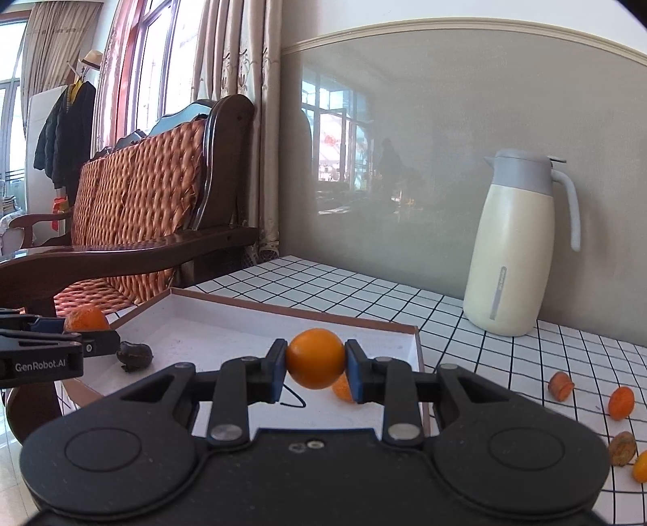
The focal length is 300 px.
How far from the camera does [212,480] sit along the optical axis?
42 mm

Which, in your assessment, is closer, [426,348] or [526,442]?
[526,442]

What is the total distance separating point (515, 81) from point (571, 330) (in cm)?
46.6

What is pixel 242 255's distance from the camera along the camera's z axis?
763 millimetres

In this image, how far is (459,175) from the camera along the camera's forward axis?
19.94 inches

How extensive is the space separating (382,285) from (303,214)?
0.29m

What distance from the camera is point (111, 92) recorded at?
1331mm

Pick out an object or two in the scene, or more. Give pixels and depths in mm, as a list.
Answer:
- smooth orange fruit (316, 358): 128 mm

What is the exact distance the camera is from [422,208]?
22.34 inches

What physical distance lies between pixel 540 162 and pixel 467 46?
0.31 m

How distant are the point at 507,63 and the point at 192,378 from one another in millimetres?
656

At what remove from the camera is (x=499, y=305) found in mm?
380

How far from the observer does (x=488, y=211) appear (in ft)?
1.28

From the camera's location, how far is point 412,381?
81mm

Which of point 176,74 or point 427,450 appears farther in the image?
point 176,74

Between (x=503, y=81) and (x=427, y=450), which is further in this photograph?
(x=503, y=81)

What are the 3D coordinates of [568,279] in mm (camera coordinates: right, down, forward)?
(464, 5, 415)

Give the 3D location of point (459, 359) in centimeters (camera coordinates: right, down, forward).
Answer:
(18.0, 10.5, 34.3)
